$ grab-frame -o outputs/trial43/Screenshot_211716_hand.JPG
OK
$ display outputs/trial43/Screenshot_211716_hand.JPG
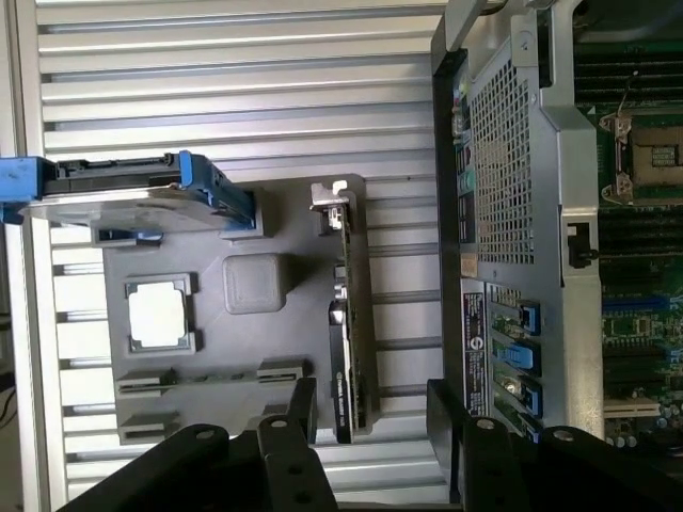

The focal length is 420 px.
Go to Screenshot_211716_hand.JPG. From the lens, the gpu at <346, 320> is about 271 millimeters away.
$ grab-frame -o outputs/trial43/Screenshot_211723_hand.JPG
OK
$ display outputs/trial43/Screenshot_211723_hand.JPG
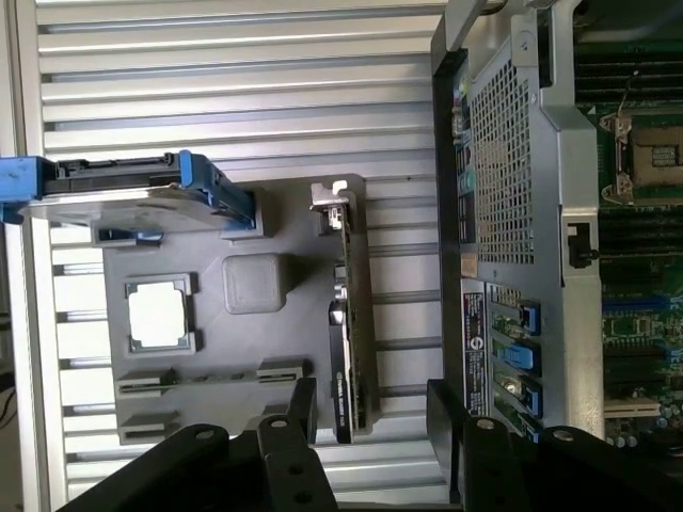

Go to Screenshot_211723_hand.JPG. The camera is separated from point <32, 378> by 349 millimeters.
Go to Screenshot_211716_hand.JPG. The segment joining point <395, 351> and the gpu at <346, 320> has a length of 98 millimeters.
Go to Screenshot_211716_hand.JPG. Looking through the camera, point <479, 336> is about 333 millimeters away.
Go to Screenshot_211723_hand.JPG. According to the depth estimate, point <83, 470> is 354 millimeters from the camera.
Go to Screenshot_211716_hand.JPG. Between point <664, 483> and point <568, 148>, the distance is 137 millimeters.
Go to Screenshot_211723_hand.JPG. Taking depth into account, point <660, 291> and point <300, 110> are 324 millimeters apart.
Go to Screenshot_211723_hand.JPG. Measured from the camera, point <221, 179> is 230 millimeters away.
